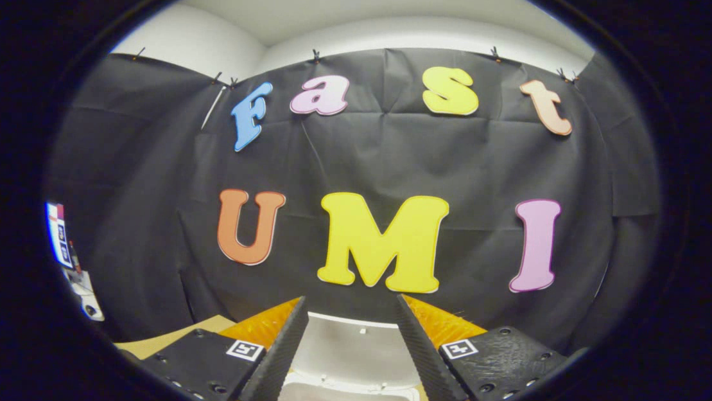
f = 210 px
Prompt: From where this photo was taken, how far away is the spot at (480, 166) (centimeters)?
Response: 49.1

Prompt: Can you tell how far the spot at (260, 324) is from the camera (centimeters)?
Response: 8.7

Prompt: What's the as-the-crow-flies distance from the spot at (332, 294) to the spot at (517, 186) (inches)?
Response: 25.3

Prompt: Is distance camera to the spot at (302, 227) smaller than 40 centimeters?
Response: no

